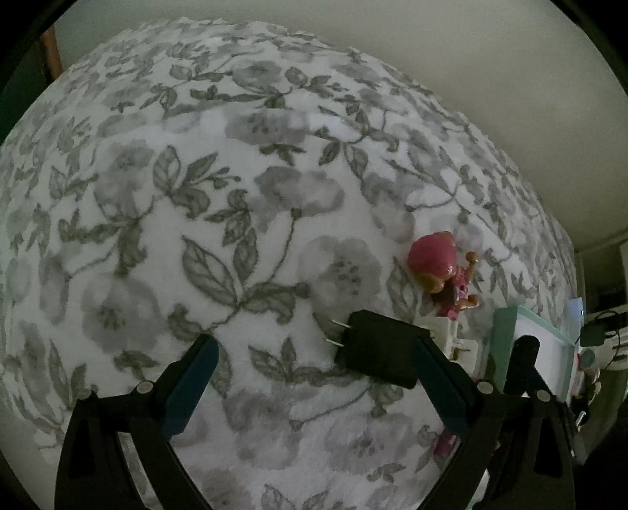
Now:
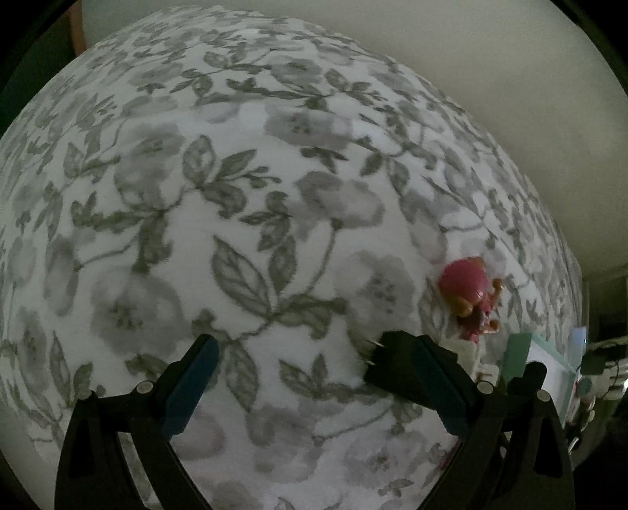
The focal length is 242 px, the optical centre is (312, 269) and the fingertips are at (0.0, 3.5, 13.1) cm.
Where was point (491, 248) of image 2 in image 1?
[464, 223]
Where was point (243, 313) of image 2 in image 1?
[212, 304]
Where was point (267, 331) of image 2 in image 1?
[235, 319]
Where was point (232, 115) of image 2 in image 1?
[194, 124]
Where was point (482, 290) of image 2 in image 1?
[452, 265]
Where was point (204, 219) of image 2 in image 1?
[174, 222]
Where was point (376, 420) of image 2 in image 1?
[353, 403]
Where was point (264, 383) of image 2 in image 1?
[237, 369]
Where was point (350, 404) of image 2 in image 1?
[324, 387]
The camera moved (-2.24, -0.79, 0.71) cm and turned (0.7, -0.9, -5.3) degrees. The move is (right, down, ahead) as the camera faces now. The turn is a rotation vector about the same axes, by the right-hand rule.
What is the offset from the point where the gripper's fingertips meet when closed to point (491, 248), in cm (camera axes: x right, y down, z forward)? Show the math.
In image 1: (464, 223)
Lens distortion: too large to triangulate
Depth ≈ 19.3 cm
Right of the camera ≈ 17.9 cm
Down from the camera ≈ -2.1 cm
From the fingertips = (right, down, depth) - fingertips = (17.9, -2.1, 19.3) - (0.0, 3.5, 13.1) = (17.9, -5.6, 6.2) cm
Between the fingers? no
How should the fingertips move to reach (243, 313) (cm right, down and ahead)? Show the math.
In image 1: (212, 304)
Lens distortion: too large to triangulate
Depth ≈ 13.7 cm
Right of the camera ≈ -4.1 cm
Down from the camera ≈ 2.6 cm
From the fingertips = (right, down, depth) - fingertips = (-4.1, 2.6, 13.7) - (0.0, 3.5, 13.1) = (-4.1, -0.9, 0.6) cm
Between the fingers? maybe
